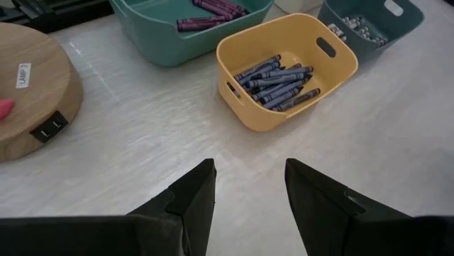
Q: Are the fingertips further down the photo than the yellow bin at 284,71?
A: Yes.
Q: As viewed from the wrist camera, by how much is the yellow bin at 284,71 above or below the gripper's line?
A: Up by 1.0 in.
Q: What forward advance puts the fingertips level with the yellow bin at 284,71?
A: 8.2 in.
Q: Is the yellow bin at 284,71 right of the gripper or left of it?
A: Right.
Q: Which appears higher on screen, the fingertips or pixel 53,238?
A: The fingertips.
